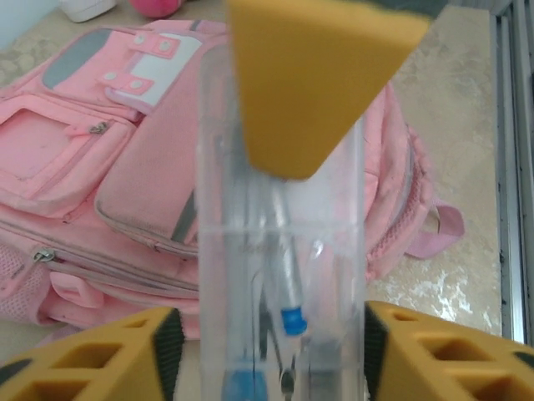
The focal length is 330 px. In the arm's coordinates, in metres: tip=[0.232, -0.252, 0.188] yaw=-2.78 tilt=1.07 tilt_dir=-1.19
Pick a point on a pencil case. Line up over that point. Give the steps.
Pencil case: at (284, 251)
Where the gripper would land: (270, 321)
Offset right in the image ≈ 0.005 m
Offset up in the image ≈ 0.013 m
Image right, in the arm's axes = (cos(yaw), sin(yaw)) = (cos(-2.78), sin(-2.78)) = (-0.935, -0.354)
Image up, in the arm's axes = (-sin(yaw), cos(yaw)) = (0.354, -0.935)
Move = offset right × image right + offset up × image up = 0.005 × (-0.935, -0.354) + 0.013 × (0.354, -0.935) = (0.000, -0.014) m
New position = tip + move = (0.232, -0.252) + (0.000, -0.014) = (0.232, -0.266) m
Distance to move = √(0.000² + (-0.014)²) = 0.014 m
Already lined up (within 0.02 m)? 0.014 < 0.02, so yes
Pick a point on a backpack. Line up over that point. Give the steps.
Backpack: at (126, 175)
Where the gripper would land: (270, 321)
Offset right in the image ≈ -0.105 m
Offset up in the image ≈ 0.121 m
Image right, in the arm's axes = (cos(yaw), sin(yaw)) = (cos(-2.78), sin(-2.78)) = (-0.935, -0.354)
Image up, in the arm's axes = (-sin(yaw), cos(yaw)) = (0.354, -0.935)
Move = offset right × image right + offset up × image up = -0.105 × (-0.935, -0.354) + 0.121 × (0.354, -0.935) = (0.141, -0.076) m
New position = tip + move = (0.232, -0.252) + (0.141, -0.076) = (0.373, -0.328) m
Distance to move = √(0.141² + (-0.076)²) = 0.160 m
Already lined up (within 0.02 m)? 0.160 ≥ 0.02, so no
